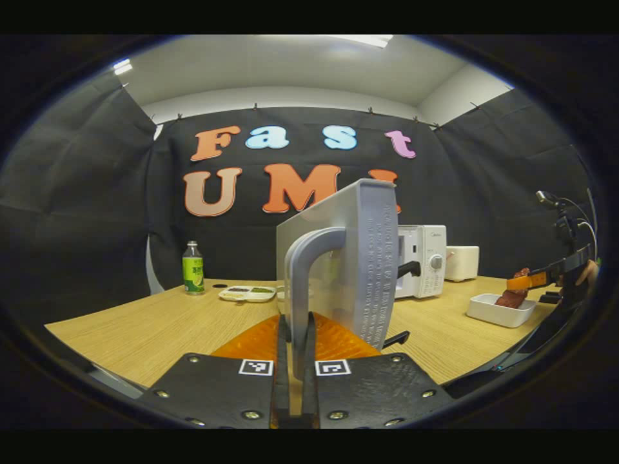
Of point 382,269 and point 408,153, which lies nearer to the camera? point 382,269
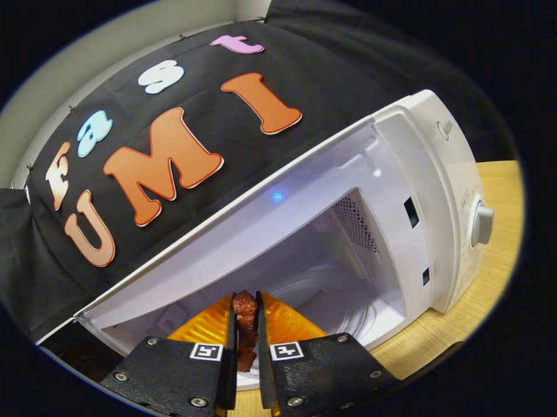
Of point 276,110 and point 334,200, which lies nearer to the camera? point 334,200
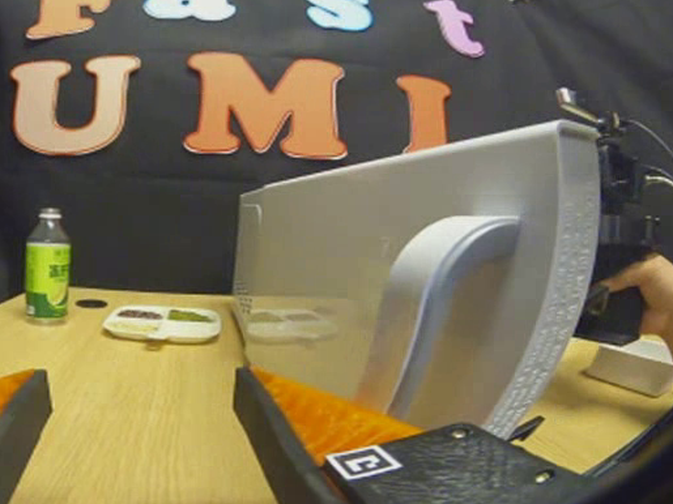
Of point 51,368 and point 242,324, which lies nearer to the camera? point 51,368
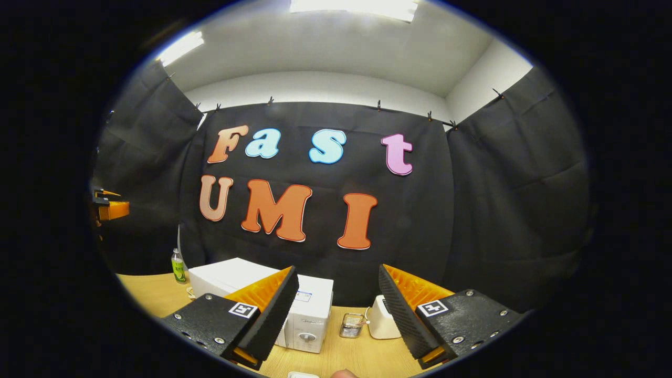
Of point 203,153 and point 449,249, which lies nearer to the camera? point 449,249
